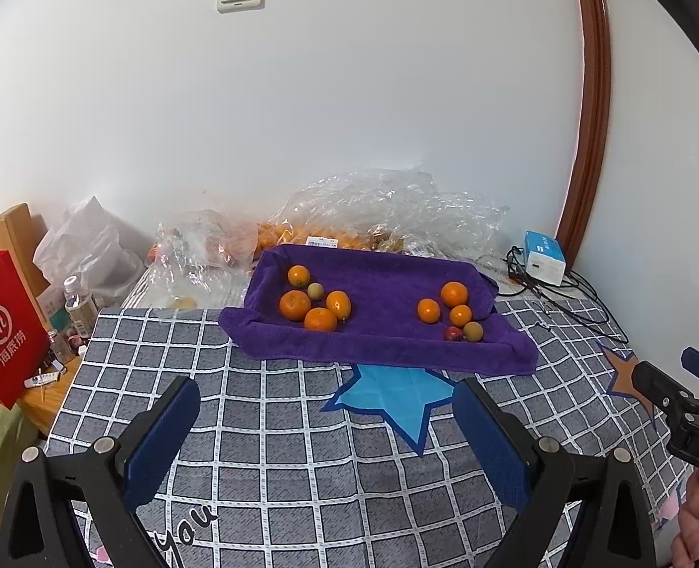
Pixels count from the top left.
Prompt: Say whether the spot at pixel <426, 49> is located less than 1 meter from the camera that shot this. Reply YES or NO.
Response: YES.

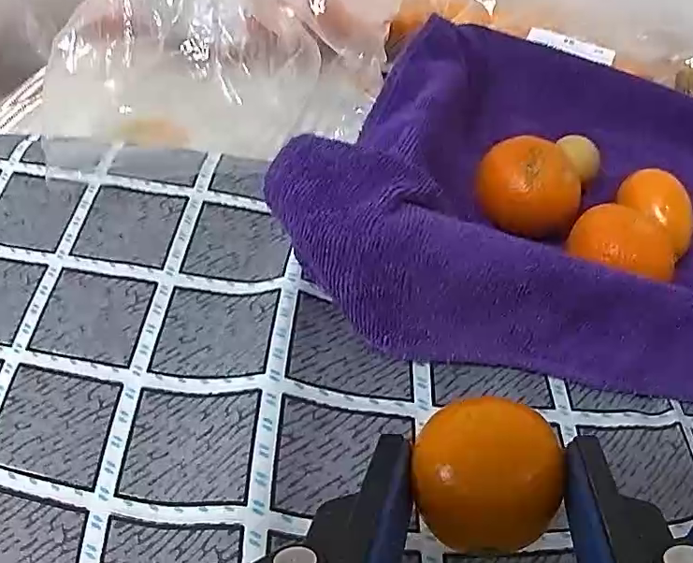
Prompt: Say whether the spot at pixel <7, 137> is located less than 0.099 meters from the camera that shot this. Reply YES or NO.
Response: NO.

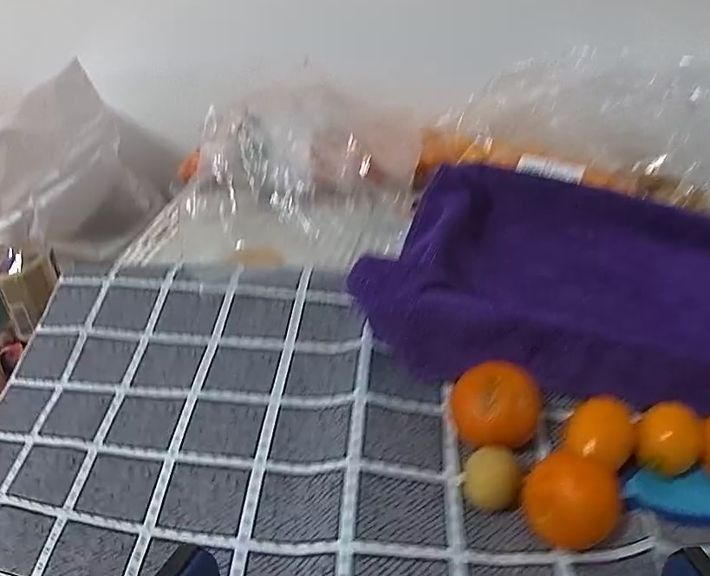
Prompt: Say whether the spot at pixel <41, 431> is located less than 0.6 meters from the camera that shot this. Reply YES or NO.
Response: YES.

